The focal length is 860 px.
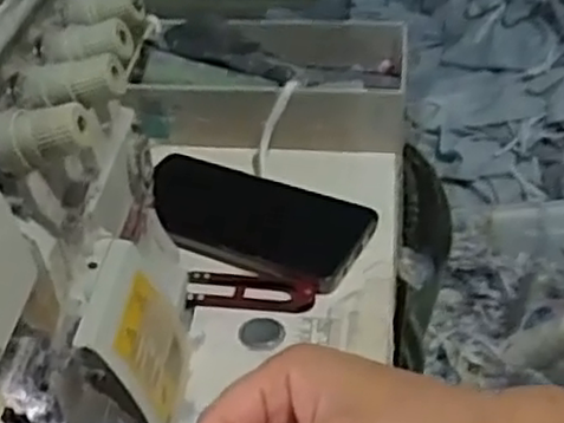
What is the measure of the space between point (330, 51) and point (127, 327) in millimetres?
414

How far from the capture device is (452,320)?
3.697ft

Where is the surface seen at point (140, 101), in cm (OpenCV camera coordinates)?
(-10.9, -8.4, 65.4)

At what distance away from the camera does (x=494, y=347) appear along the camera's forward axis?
109.5 centimetres

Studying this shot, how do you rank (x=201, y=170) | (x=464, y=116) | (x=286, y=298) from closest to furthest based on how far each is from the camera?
(x=286, y=298) → (x=201, y=170) → (x=464, y=116)

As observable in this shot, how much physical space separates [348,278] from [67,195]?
218 millimetres

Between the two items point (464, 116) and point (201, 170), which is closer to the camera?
point (201, 170)

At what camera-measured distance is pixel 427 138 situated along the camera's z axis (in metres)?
2.091

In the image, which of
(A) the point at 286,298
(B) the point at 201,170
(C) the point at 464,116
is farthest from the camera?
(C) the point at 464,116

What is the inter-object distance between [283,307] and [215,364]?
5.9 cm

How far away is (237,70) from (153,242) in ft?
0.710

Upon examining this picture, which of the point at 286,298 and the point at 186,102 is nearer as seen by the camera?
the point at 286,298

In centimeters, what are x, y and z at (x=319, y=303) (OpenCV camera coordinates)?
(2.3, 5.6, 51.8)

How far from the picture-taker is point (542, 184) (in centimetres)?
199.9

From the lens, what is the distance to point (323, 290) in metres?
0.525

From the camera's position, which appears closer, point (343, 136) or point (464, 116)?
point (343, 136)

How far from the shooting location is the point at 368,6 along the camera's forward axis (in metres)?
2.770

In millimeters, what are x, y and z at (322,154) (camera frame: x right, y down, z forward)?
(30, -43, 656)

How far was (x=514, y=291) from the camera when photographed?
125.7 cm

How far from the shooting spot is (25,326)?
315mm

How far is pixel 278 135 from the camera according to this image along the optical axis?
0.650 meters

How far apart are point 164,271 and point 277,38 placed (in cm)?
29.1

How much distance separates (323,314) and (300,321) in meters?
0.014
